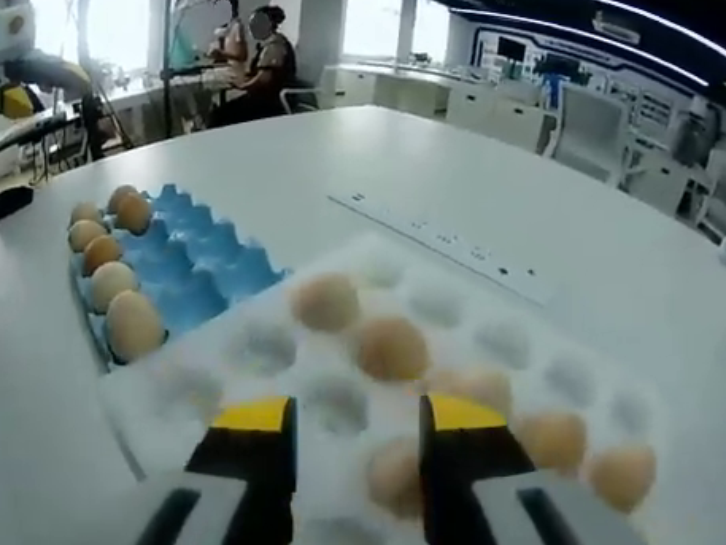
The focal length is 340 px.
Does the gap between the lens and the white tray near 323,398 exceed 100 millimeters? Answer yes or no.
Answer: Yes.
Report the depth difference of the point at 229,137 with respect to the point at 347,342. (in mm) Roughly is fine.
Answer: 417
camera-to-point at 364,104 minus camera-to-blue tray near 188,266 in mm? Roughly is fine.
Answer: 2652
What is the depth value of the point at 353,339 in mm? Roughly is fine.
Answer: 185
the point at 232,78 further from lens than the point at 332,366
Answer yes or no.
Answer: Yes.
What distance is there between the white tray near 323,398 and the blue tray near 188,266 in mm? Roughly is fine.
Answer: 150
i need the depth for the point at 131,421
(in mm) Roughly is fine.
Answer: 126
